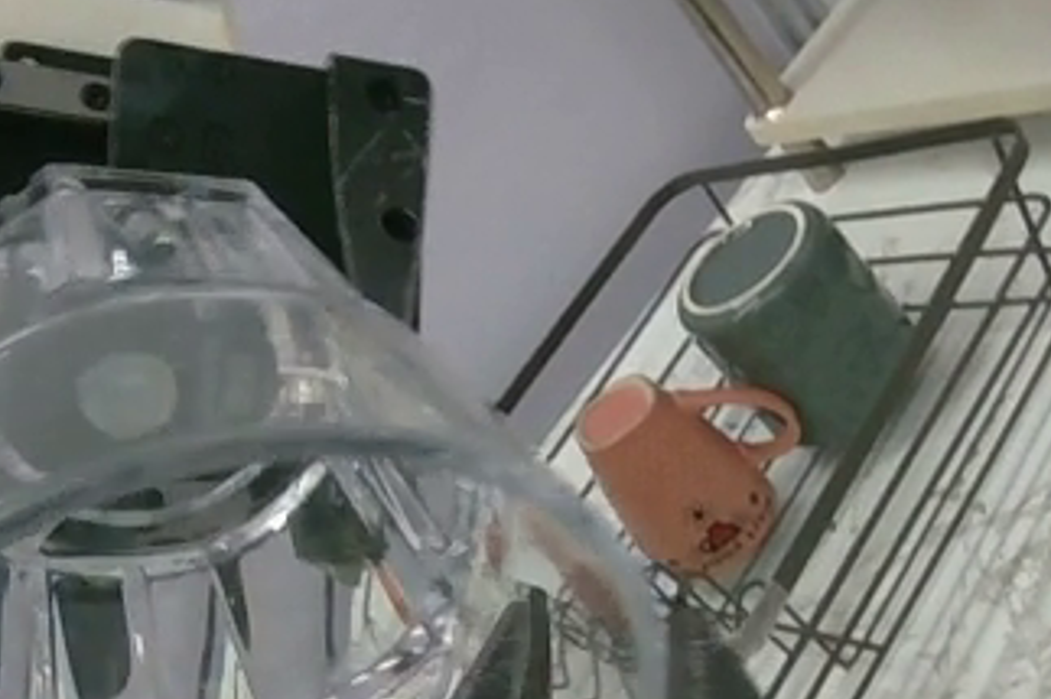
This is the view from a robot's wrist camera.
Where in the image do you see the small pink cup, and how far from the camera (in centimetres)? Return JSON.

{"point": [688, 466], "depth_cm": 57.7}

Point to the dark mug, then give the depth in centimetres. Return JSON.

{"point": [795, 310], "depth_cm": 57.3}

